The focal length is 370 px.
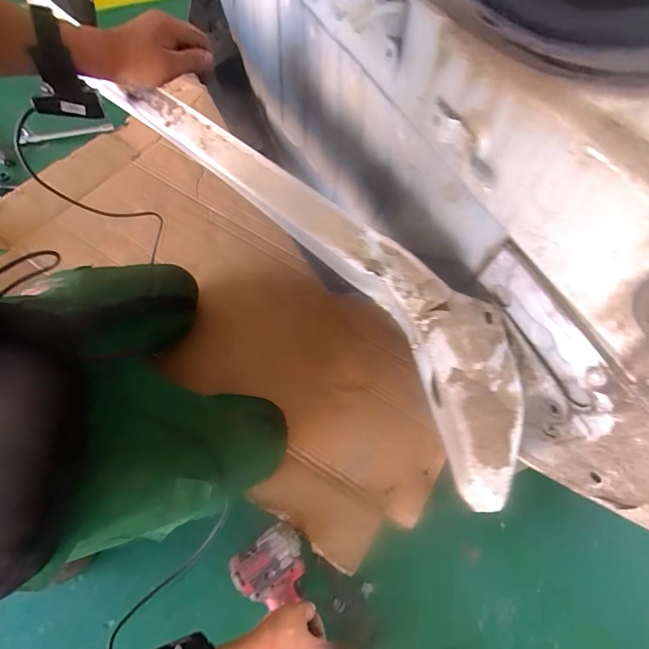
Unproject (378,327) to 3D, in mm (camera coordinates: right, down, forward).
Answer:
(115, 7, 779)

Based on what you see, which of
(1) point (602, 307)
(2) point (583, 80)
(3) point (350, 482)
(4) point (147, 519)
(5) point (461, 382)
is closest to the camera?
(2) point (583, 80)

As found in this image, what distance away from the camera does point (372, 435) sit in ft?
2.411

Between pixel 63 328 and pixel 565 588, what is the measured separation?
92.2 centimetres

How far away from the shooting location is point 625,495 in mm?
292

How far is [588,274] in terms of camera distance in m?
0.214

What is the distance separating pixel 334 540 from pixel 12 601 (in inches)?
20.90

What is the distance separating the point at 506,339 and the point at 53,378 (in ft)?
1.632

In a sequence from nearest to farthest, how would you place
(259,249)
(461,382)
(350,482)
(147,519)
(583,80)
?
(583,80) < (461,382) < (147,519) < (350,482) < (259,249)

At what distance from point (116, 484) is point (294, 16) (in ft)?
1.993

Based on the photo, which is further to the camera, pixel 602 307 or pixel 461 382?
pixel 461 382

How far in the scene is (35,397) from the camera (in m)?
0.413

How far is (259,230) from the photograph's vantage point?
93.3 centimetres

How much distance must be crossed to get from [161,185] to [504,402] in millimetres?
1023

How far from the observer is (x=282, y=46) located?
51.4 centimetres

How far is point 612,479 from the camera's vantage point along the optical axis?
0.949 feet

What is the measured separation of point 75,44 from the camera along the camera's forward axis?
393mm

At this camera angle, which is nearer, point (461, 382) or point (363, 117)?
point (461, 382)

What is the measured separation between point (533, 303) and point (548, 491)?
61.1 centimetres

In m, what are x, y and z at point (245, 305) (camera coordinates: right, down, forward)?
(-0.182, -0.044, 0.846)

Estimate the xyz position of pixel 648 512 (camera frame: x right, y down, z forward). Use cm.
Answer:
(25.3, 14.7, 28.6)

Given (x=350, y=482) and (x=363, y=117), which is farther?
(x=350, y=482)

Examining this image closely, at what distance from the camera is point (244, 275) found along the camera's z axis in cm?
87.0
